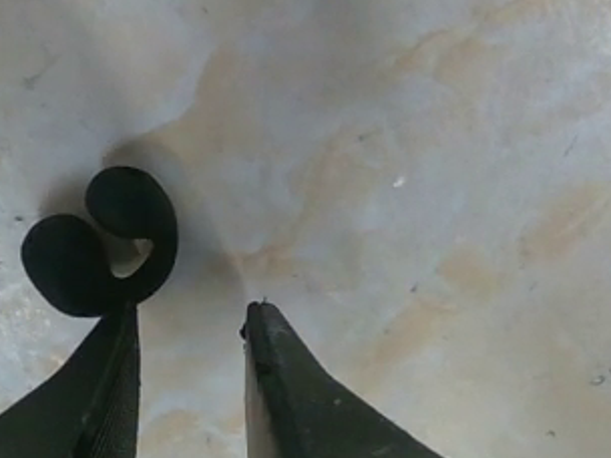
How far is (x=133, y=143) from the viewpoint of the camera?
143mm

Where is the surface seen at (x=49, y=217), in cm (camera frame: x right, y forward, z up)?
(-4.5, 14.7, 0.2)

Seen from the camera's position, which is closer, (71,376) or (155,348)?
(71,376)

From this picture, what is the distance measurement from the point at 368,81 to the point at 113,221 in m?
0.05

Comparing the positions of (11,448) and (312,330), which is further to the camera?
(312,330)

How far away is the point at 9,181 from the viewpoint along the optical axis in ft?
0.47

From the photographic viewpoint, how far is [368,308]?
0.531 feet

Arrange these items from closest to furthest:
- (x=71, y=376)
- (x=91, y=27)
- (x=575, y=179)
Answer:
(x=71, y=376), (x=91, y=27), (x=575, y=179)

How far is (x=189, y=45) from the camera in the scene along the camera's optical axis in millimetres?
137

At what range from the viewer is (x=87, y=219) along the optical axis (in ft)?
0.49

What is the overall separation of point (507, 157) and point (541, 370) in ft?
0.15

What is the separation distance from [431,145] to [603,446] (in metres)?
0.08

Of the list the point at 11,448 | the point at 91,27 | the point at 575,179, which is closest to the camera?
the point at 11,448

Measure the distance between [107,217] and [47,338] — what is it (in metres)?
0.03

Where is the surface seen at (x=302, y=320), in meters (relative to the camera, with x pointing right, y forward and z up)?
(-0.001, 0.162, -0.017)

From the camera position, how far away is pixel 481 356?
6.66 inches

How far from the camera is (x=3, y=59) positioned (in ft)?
0.44

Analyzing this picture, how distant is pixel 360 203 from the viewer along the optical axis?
153mm

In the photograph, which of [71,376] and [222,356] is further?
[222,356]

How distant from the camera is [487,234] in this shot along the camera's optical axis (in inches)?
6.21

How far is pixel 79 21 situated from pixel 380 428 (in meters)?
0.08

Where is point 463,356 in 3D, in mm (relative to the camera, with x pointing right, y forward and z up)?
(29, 168, -24)
